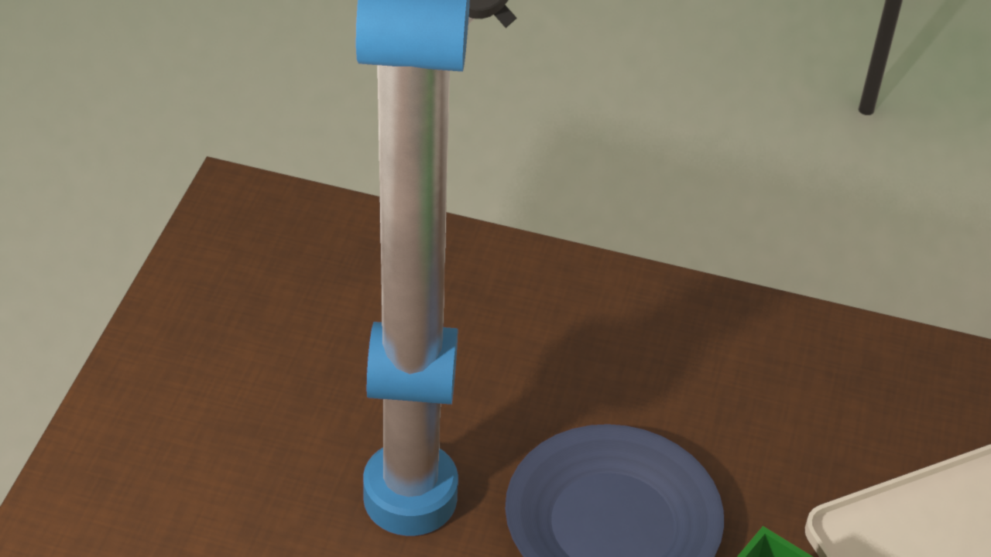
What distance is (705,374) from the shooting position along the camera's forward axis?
1.631 m

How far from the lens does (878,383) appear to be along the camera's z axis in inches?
64.25

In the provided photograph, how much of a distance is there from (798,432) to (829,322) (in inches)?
5.39

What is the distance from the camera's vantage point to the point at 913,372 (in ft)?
5.389

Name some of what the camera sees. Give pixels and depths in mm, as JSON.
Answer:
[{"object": "plate", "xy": [613, 497], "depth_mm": 1527}]

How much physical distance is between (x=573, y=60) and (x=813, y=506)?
71.35 inches

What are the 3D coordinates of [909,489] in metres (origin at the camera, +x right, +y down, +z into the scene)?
(0.349, 0.178, 1.548)

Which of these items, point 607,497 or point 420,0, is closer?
point 420,0

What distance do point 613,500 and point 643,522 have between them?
0.033 meters

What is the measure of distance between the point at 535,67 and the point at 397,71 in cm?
213.2

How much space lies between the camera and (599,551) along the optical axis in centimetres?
148.9

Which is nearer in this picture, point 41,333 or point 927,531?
point 927,531

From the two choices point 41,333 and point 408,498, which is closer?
point 408,498

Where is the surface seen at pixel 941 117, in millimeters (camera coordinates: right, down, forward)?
(773, -279, 3186)

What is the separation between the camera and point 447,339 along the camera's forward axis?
4.511ft

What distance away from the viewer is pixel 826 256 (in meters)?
2.941

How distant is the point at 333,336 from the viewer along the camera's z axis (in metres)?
1.641

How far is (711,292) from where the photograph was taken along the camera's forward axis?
1.700m
